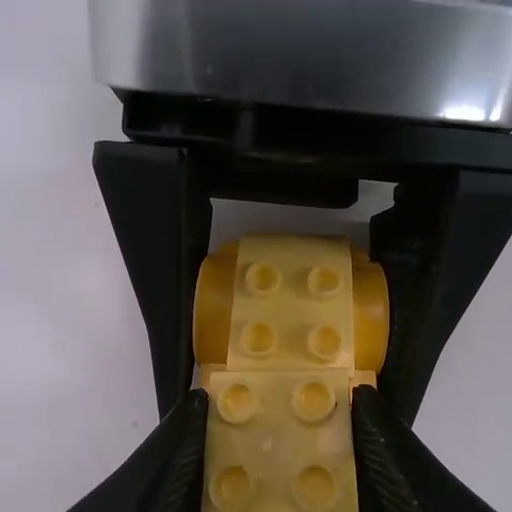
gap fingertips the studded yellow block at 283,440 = 0.8 cm.
